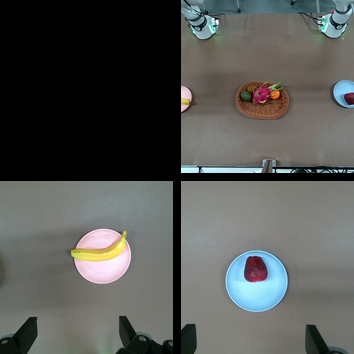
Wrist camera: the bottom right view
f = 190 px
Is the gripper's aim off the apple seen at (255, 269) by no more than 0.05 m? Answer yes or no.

yes

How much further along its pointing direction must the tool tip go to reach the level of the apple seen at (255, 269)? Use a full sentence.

Looking down the gripper's axis, the fingertips are behind the apple seen at (255, 269) by 14.4 in.

